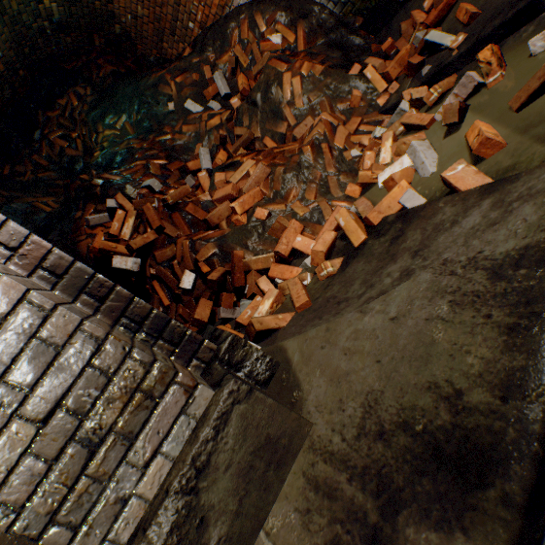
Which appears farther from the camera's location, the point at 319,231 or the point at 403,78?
the point at 403,78

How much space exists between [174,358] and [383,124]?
10.0 ft

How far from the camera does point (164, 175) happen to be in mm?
3970

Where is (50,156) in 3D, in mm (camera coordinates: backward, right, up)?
(-5648, -4133, 2132)

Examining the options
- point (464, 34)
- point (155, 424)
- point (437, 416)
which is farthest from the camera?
point (464, 34)

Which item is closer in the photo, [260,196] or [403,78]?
[260,196]

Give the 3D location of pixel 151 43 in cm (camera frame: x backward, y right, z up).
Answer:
(-590, -229, 427)

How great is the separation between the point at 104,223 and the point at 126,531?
126 inches

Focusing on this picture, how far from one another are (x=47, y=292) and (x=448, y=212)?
1.71m

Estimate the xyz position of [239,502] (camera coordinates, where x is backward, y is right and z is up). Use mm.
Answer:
(-1085, -122, -834)

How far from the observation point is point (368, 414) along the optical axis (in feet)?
3.61

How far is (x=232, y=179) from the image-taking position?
324cm

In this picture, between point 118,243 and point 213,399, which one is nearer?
point 213,399

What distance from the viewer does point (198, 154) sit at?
14.2 ft

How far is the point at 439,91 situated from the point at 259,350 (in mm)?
2447

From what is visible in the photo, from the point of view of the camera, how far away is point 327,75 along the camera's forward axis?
3434 mm

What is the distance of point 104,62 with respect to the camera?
5.94 meters

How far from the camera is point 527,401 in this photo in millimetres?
801

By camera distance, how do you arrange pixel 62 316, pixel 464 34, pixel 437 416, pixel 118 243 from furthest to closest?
pixel 118 243, pixel 464 34, pixel 62 316, pixel 437 416

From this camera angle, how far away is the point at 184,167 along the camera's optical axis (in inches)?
168

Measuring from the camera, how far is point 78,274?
1.27 meters

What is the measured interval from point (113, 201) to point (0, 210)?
7.68 ft

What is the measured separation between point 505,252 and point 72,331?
4.90 feet
